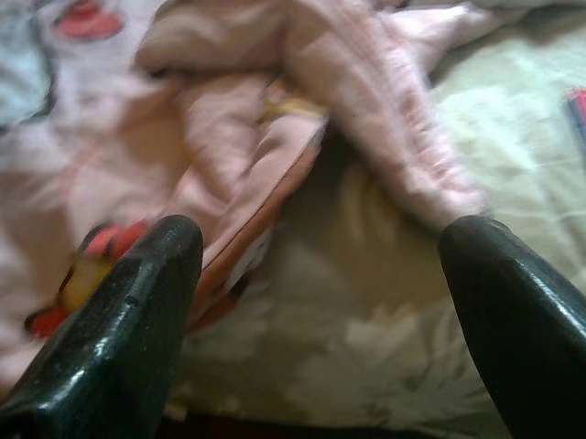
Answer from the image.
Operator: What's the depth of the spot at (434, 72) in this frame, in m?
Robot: approx. 0.386 metres
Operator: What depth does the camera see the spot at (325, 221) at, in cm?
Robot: approx. 26.3 centimetres
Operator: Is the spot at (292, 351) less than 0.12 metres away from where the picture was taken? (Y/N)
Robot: N
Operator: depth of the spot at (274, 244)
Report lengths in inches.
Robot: approx. 10.0 inches
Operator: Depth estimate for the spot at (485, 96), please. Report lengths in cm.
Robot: approx. 36.5 centimetres
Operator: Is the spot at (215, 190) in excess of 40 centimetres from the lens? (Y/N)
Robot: N
